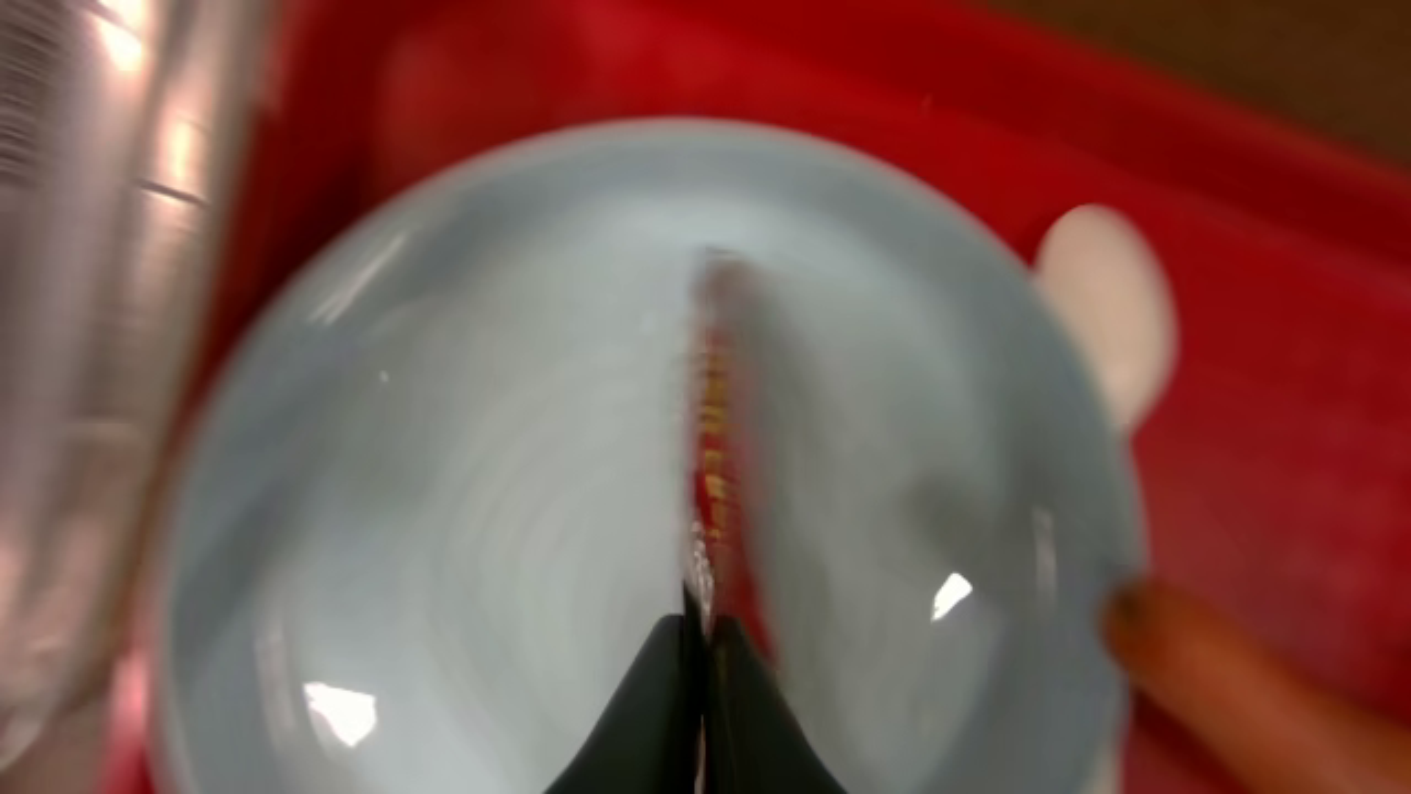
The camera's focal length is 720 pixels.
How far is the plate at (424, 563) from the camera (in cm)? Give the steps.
Actual size ~ 17.4 cm
Opposite edges: (190, 456), (1123, 456)
Size in the image = 1123 - 190 = 933 px
Depth = focal length * actual size / size in the image = 720 * 17.4 / 933 = 13.4 cm
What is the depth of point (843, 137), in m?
0.145
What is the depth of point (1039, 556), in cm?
15.1
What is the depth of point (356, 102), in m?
0.130
